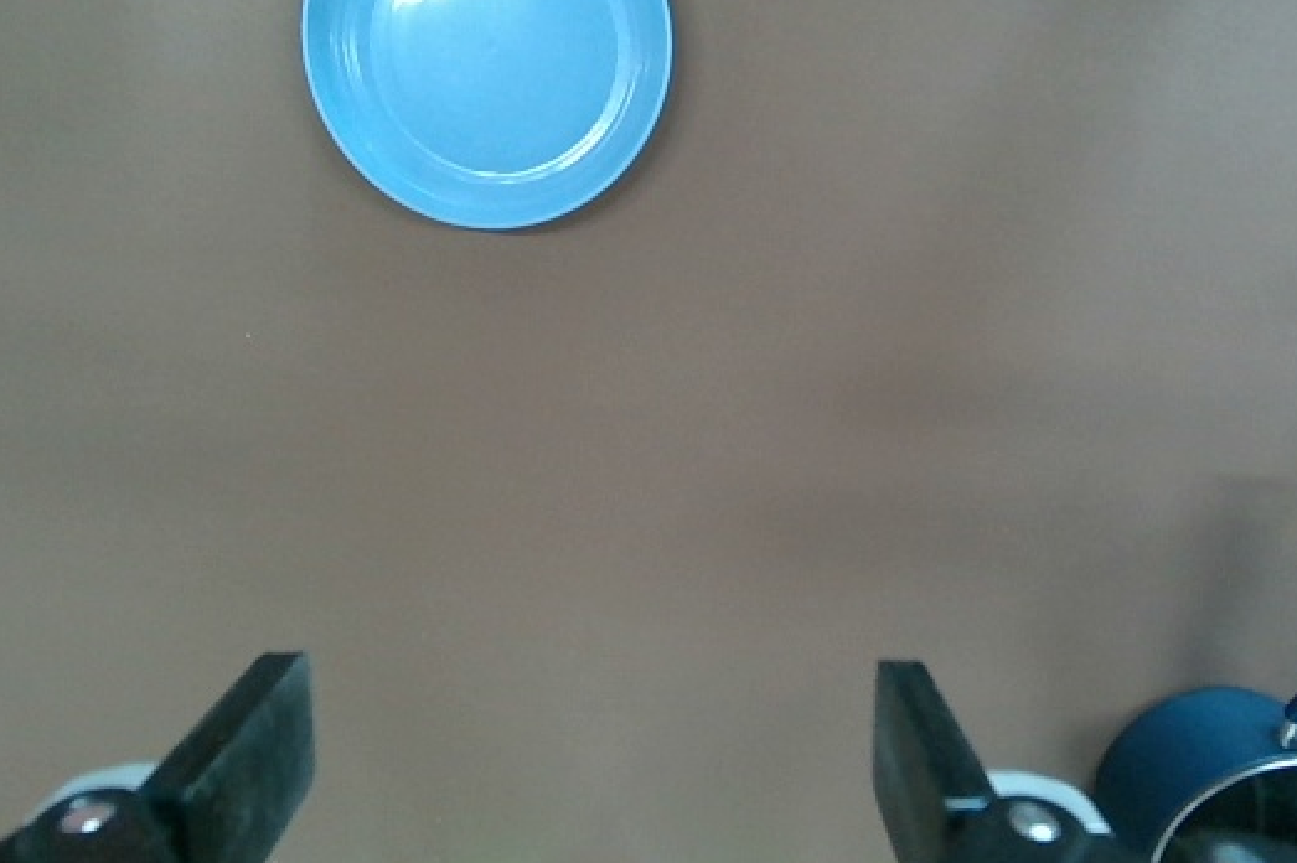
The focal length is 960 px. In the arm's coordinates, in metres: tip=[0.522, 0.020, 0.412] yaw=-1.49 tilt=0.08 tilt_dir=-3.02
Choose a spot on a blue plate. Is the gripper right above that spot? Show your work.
Blue plate: pixel (487, 18)
Spot straight below the gripper: (638, 300)
Offset right in the picture ≈ -0.081 m
Offset up in the picture ≈ 0.160 m
Picture right, in the arm's axes = (cos(yaw), sin(yaw)) = (cos(-1.49), sin(-1.49)) = (0.081, -0.997)
Picture up, in the arm's axes = (-sin(yaw), cos(yaw)) = (0.997, 0.081)
Move = offset right * picture right + offset up * picture up = -0.081 * (0.081, -0.997) + 0.160 * (0.997, 0.081) = (0.153, 0.094) m
New position = tip + move = (0.522, 0.020) + (0.153, 0.094) = (0.675, 0.114) m
Distance to move = sqrt(0.153^2 + 0.094^2) = 0.180 m
Lined up (within 0.02 m)? 0.180 >= 0.02, so no
